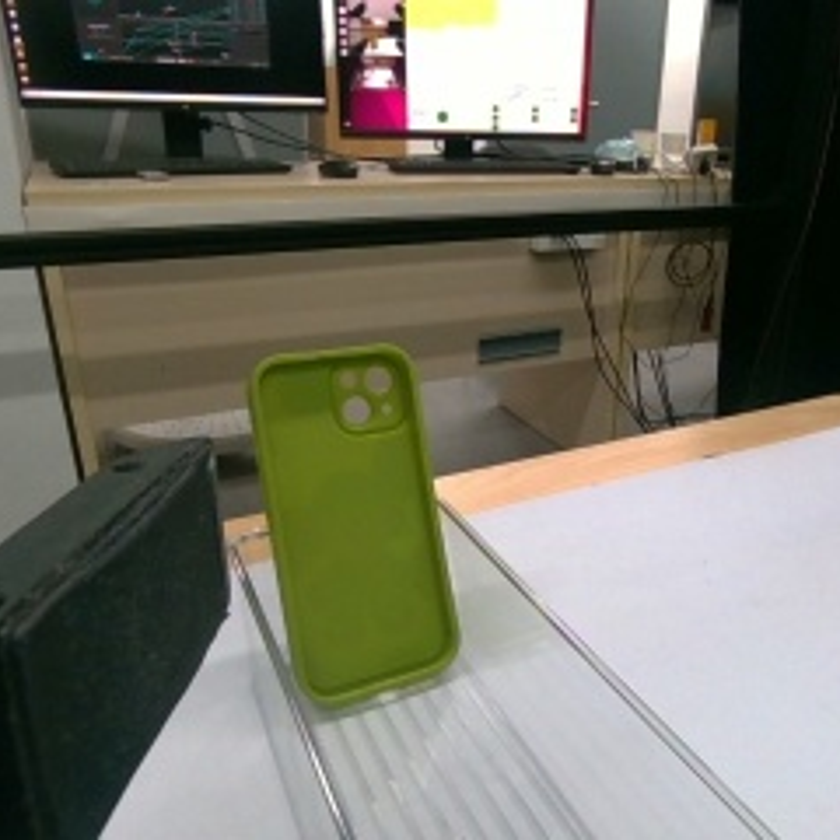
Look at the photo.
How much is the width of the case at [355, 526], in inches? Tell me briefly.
The case at [355, 526] has a width of 3.0in.
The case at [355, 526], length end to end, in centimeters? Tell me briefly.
The real-world length of the case at [355, 526] comes to approximately 15.7cm.
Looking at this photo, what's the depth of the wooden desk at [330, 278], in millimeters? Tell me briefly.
The camera sees the wooden desk at [330, 278] at a depth of 1485mm.
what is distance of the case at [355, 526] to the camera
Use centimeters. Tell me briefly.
The range from the camera to the case at [355, 526] is 34.4cm.
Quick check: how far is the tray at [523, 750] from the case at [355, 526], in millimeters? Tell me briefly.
From the tray at [523, 750] to the case at [355, 526] it is 120mm.
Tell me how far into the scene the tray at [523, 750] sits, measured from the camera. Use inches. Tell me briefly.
The tray at [523, 750] lies at roughly 12.3in from the camera.
